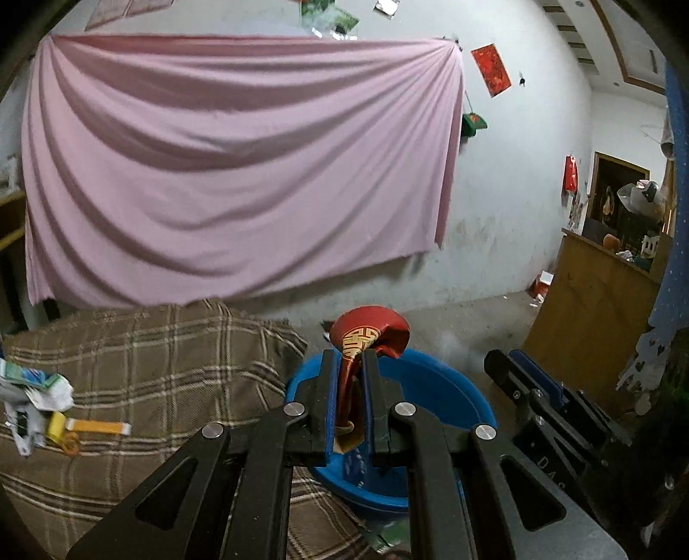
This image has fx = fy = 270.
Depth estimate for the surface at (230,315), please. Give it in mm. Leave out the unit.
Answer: 288
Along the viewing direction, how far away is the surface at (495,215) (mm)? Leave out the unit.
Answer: 1463
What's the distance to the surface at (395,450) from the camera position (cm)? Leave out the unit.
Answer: 6.1
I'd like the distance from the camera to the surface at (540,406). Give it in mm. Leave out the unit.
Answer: 97
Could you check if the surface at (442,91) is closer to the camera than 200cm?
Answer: Yep.
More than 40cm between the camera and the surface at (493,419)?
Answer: Nope.
